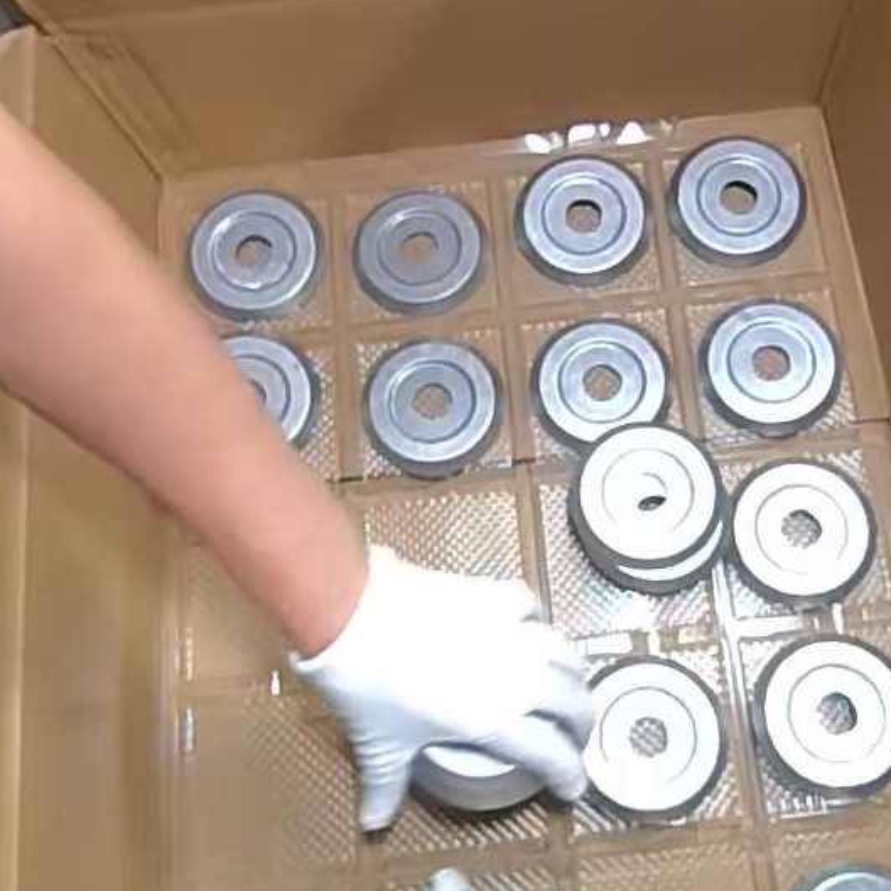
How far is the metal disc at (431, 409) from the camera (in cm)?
58.1
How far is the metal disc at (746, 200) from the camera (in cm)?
61.0
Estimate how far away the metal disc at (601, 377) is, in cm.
58.5
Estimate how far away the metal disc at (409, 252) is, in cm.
60.8
